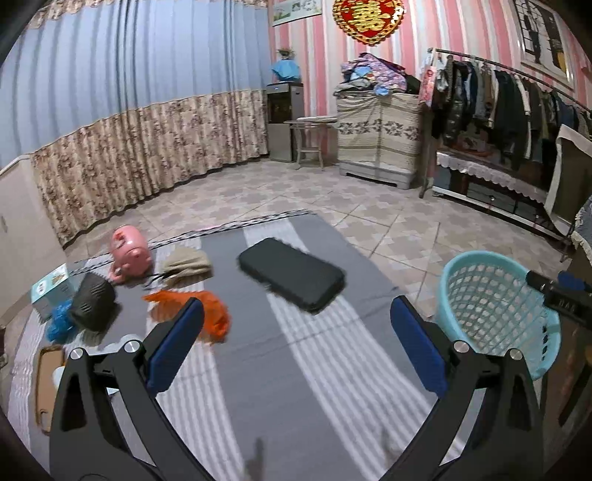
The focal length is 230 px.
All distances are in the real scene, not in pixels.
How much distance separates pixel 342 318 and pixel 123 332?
0.290 meters

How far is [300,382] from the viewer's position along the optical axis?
187mm

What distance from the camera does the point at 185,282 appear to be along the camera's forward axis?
1.024 ft

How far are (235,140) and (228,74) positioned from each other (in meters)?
0.846

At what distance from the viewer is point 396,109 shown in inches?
60.92

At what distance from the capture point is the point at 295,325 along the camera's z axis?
9.78 inches

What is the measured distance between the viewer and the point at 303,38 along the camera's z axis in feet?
6.664

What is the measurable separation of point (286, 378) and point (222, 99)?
2758 mm

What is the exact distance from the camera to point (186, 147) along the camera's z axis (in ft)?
7.006

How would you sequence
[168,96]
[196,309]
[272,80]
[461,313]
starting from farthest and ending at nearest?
[272,80]
[168,96]
[461,313]
[196,309]

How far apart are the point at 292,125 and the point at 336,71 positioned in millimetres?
855

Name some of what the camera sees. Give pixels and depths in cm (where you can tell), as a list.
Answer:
- dark speaker (93, 302)
- black case (292, 274): 30.2 cm
- striped bed (296, 370): 19.9 cm
- small box (50, 289)
- pink piggy bank (130, 252): 29.2 cm
- orange plastic bag (211, 309): 24.0 cm

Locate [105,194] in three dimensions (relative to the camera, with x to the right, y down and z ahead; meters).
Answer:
(-1.781, -0.388, 1.564)

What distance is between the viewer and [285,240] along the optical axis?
0.396 meters

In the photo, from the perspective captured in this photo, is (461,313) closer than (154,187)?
Yes

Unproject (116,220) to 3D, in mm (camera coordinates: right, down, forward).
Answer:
(-1679, -141, 1653)

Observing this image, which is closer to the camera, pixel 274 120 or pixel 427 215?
pixel 427 215

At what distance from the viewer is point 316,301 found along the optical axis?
0.262 m
